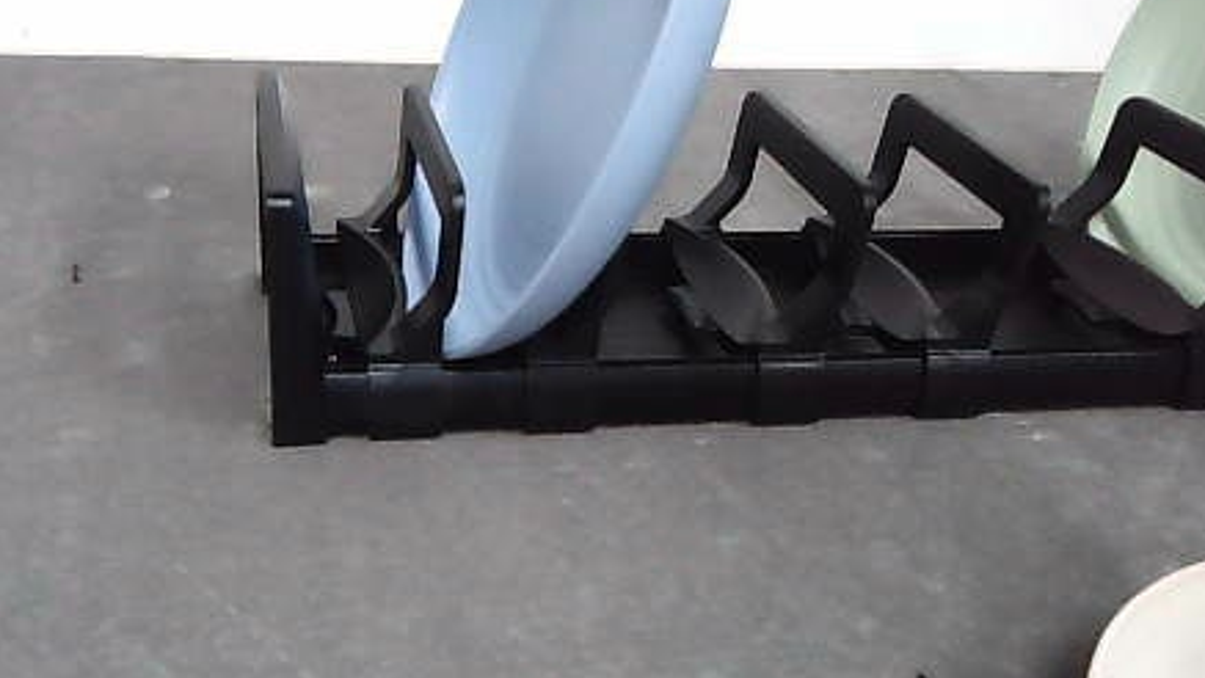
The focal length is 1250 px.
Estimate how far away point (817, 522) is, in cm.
36.2
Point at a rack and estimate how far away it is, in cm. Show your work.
Location: (839, 318)
Endpoints: (801, 126), (812, 420)
Size in pixels = √((812 − 801)² + (420 − 126)²) = 294 px
Physical size ≈ 9.9 cm
Distance from the camera = focal length × physical size ÷ size in pixels = 1250 × 9.9 ÷ 294 = 42.1 cm
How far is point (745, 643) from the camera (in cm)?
31.7
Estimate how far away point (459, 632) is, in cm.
31.1
